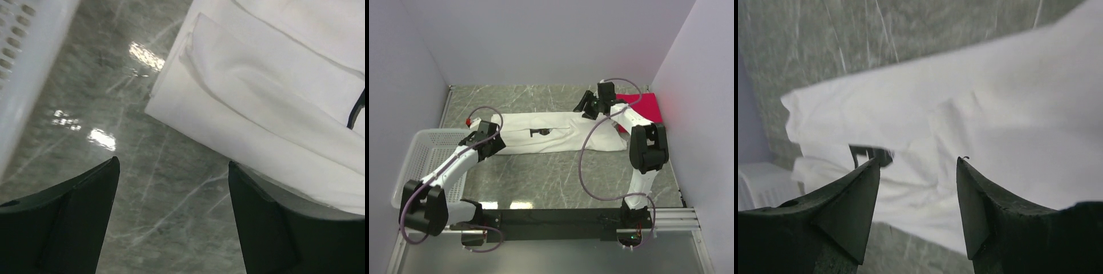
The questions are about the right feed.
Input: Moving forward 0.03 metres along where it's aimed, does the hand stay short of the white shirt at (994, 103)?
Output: yes
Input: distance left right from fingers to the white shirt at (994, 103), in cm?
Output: Should be 6.8 centimetres right.
